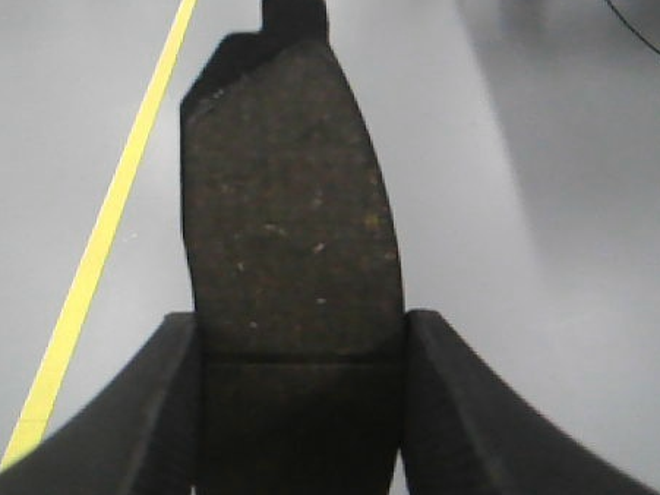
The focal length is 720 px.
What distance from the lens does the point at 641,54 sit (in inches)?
86.32

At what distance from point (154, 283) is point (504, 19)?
60.58 inches

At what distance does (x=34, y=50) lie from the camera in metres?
2.41

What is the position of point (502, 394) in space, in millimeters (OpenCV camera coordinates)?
(23, 20, 101)

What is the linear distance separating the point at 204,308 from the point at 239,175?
0.94 inches

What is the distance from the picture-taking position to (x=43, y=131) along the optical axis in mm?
2027

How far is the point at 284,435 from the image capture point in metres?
0.13

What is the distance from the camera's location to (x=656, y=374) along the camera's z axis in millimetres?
1349

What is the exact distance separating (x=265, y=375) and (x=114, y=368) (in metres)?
1.35

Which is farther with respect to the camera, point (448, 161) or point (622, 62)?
point (622, 62)

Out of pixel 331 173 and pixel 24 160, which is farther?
pixel 24 160

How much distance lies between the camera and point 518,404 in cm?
9.9

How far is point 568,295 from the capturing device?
149.8cm

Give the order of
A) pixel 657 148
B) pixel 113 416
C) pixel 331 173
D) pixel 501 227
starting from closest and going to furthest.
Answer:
pixel 113 416
pixel 331 173
pixel 501 227
pixel 657 148

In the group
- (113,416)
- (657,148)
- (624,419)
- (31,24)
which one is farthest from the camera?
(31,24)

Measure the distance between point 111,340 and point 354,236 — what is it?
1.41 metres

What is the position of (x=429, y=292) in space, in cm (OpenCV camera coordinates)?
(20.5, 9.2, 152.1)

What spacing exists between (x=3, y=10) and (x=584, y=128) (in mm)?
2128

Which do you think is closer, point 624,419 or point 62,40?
point 624,419

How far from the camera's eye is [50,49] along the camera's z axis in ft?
7.88

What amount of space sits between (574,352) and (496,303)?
171 mm

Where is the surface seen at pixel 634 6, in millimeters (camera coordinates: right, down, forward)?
(1022, -812, 2436)

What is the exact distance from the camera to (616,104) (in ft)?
6.56
